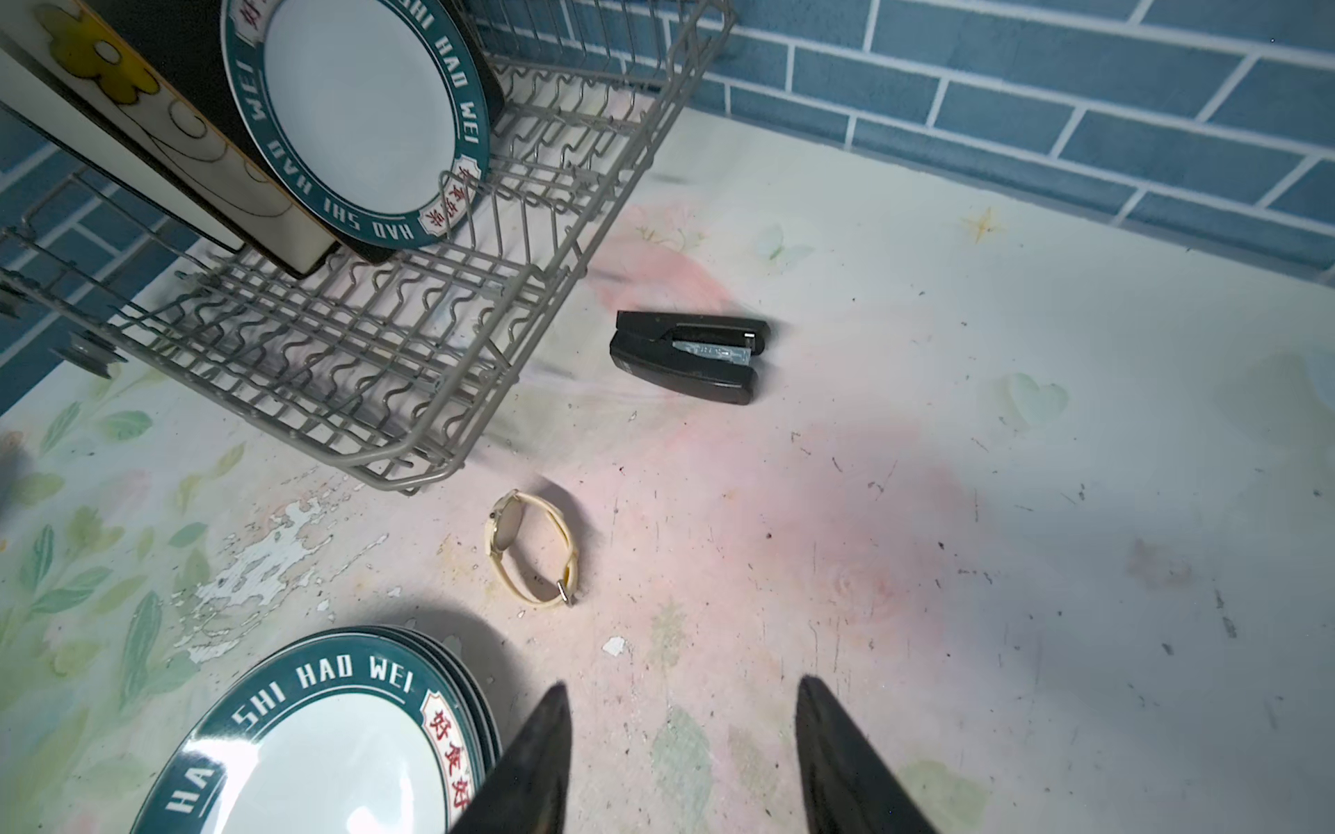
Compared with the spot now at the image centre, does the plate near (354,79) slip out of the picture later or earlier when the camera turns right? earlier
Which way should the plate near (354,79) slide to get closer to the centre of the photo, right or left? right
